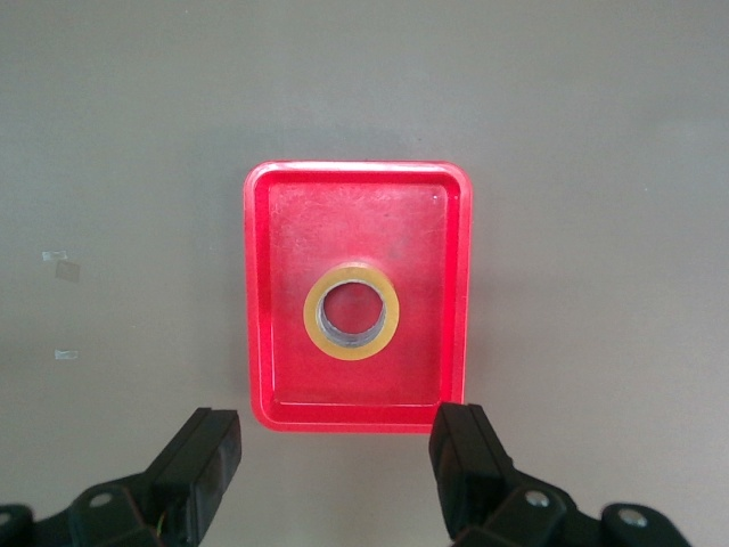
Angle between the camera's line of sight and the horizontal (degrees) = 81 deg
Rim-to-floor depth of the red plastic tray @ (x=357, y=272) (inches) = 2 inches
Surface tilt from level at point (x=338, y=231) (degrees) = 1 deg
